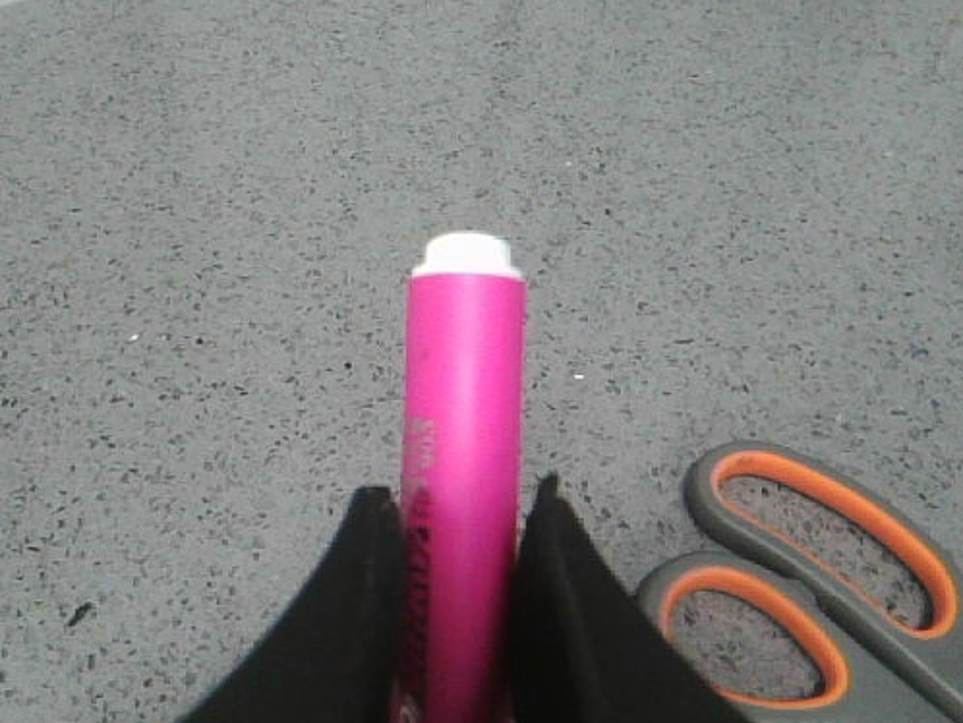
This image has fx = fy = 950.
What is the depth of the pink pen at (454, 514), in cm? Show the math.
Actual span ≈ 1.3 cm
Endpoints: (402, 513), (514, 516)
Span in pixels = √((514 − 402)² + (516 − 513)²) = 112 px
Distance = focal length × actual span / span in pixels = 950 × 1.3 / 112 = 11.0 cm
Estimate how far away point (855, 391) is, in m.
0.285
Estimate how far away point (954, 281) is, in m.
0.317
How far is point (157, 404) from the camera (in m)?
0.272
